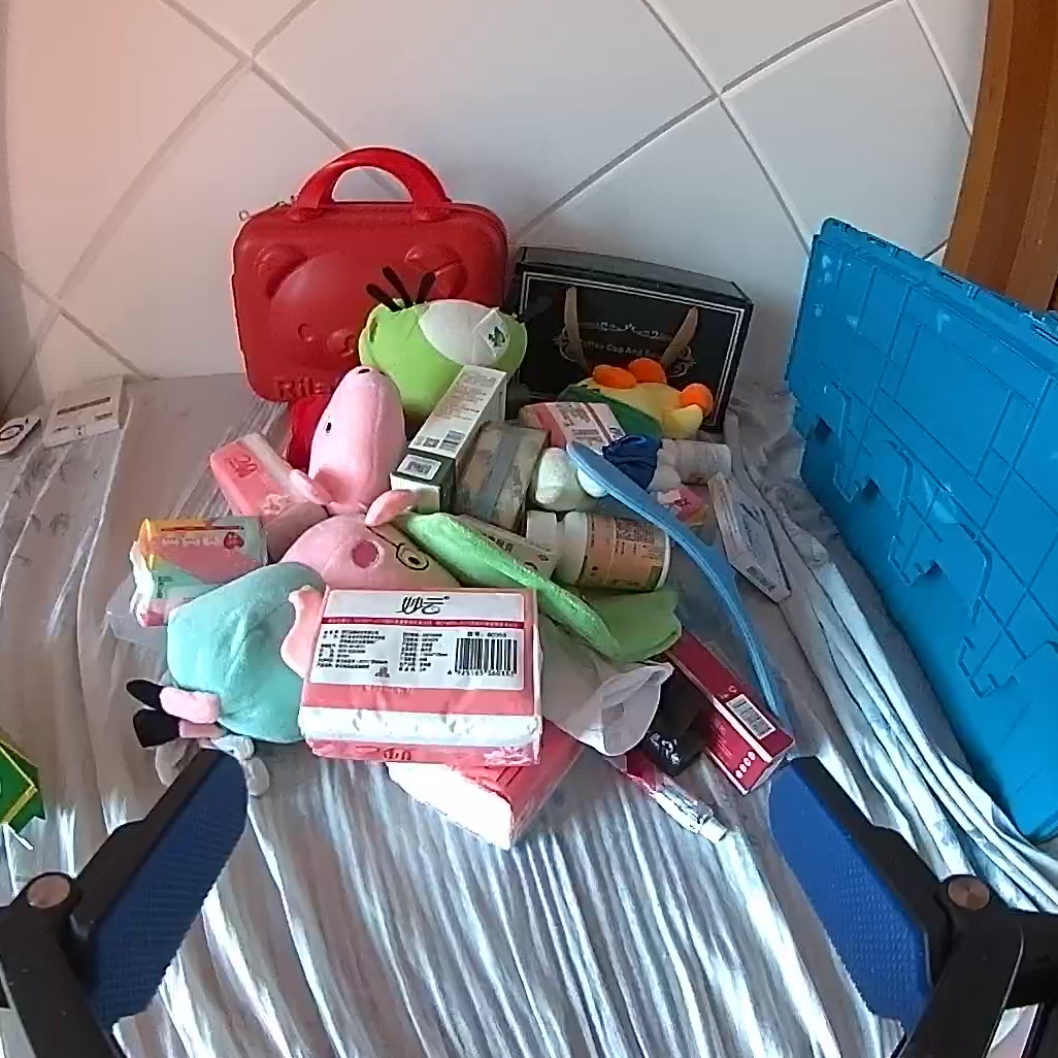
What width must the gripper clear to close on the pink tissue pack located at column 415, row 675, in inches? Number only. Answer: 4.7
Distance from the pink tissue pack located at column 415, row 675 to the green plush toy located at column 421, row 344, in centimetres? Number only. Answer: 27.7
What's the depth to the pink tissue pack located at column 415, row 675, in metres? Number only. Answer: 0.319
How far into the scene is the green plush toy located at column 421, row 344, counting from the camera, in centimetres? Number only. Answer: 47.1
